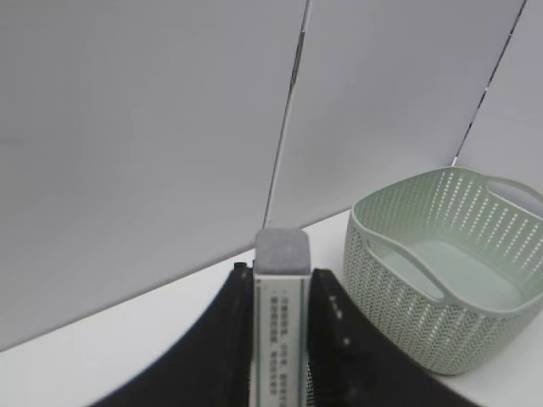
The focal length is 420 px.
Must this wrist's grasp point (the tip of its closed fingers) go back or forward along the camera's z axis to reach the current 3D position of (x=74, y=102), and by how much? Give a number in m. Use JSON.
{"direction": "forward", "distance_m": 0.126}

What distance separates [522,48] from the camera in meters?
0.556

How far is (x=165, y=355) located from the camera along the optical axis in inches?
3.00

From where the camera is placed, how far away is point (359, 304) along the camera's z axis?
36.9cm

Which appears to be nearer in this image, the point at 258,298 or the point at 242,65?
the point at 258,298

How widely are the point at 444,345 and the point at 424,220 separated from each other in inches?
7.78

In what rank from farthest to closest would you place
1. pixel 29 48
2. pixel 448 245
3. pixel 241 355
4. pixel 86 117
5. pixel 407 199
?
pixel 448 245
pixel 407 199
pixel 86 117
pixel 29 48
pixel 241 355

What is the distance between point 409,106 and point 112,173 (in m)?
0.353

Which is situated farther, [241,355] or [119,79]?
[119,79]

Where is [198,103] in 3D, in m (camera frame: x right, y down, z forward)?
(-0.052, -0.061, 0.302)

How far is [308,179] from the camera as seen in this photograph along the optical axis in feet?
1.452

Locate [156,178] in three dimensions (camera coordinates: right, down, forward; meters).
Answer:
(-0.086, -0.007, 0.314)

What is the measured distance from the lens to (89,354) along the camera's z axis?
1.010ft

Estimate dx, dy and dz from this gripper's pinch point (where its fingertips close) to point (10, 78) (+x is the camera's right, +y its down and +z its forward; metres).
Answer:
(-0.138, -0.089, 0.098)

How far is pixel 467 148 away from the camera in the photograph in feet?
2.141

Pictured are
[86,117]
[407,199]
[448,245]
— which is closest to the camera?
[86,117]

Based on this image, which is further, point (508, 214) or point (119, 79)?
point (508, 214)

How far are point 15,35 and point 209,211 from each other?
0.200 meters

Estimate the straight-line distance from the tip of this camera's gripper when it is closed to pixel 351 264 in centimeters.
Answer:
25.2

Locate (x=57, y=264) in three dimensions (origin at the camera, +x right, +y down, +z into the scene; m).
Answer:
(-0.149, 0.054, 0.293)

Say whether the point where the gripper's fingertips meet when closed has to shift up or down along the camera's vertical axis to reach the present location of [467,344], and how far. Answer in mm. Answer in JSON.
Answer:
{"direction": "down", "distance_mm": 80}

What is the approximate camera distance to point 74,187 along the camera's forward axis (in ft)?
0.900

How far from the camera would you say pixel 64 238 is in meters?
0.288

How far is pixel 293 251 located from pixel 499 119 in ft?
1.963

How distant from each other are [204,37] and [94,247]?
169 mm

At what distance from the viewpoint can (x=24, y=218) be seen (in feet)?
0.864
